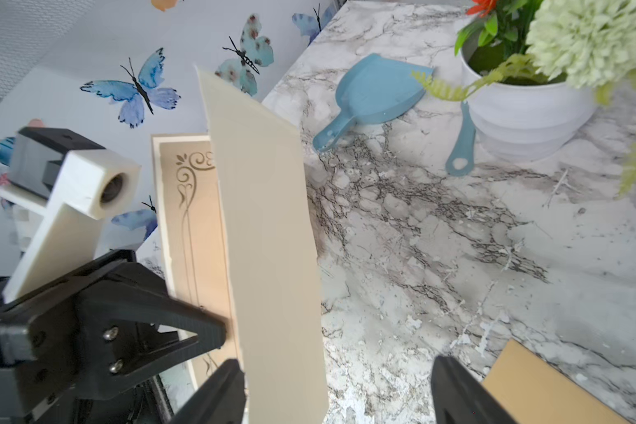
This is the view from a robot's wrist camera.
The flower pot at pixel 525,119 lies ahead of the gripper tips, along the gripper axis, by 188 mm.
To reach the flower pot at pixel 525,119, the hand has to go right.
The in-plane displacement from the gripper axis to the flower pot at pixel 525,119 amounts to 165 mm right and 52 mm up.
